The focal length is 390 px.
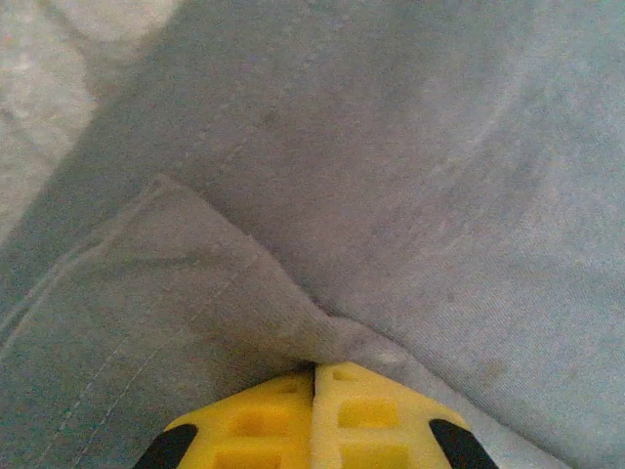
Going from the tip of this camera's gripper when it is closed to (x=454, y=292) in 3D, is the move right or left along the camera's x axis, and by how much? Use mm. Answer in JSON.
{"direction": "right", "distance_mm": 35}

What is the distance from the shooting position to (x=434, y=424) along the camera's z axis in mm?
62

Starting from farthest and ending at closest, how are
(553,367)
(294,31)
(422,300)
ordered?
(553,367)
(422,300)
(294,31)

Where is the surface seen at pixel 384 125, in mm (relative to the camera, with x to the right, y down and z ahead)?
(15, -22, 76)

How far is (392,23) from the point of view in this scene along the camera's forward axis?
0.070m

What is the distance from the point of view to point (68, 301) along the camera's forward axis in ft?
0.228

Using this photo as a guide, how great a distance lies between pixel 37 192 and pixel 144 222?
0.67 inches

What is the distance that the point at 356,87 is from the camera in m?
0.072

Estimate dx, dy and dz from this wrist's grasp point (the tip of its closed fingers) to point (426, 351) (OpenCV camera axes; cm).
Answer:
(2.9, -0.5, 0.4)

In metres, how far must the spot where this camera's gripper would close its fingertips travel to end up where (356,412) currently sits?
0.024

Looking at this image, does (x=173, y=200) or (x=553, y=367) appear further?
(x=553, y=367)

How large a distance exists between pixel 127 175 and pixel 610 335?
14.0 cm

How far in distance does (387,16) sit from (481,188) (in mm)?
42

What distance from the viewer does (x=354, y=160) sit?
76 millimetres

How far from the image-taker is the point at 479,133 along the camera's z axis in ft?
0.269

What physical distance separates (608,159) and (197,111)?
0.322 ft

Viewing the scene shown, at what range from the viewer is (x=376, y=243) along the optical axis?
0.084 meters

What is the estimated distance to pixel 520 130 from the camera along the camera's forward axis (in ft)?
0.278

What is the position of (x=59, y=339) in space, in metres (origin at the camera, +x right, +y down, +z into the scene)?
(-0.047, 0.019, 0.071)

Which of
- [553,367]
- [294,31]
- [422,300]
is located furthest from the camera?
[553,367]

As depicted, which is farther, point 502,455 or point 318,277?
point 502,455

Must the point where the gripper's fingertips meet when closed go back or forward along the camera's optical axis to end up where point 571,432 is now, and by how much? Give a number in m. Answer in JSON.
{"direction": "forward", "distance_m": 0.033}

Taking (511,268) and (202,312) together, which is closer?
(202,312)

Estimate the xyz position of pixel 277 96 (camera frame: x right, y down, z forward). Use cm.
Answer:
(-0.5, -2.5, 6.8)

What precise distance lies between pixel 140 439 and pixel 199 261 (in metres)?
0.042

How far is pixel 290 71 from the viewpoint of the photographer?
68mm
